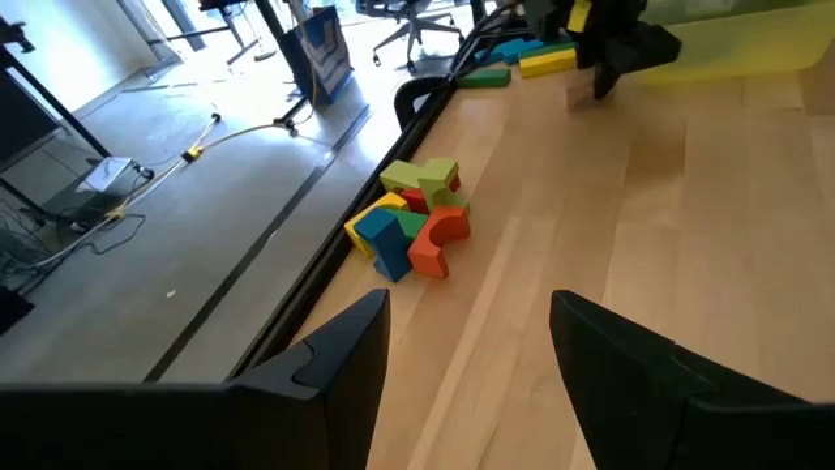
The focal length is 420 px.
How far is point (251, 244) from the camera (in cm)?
201.3
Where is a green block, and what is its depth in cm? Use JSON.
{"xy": [485, 78], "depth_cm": 58.3}
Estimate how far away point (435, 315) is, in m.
0.347
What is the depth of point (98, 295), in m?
2.068
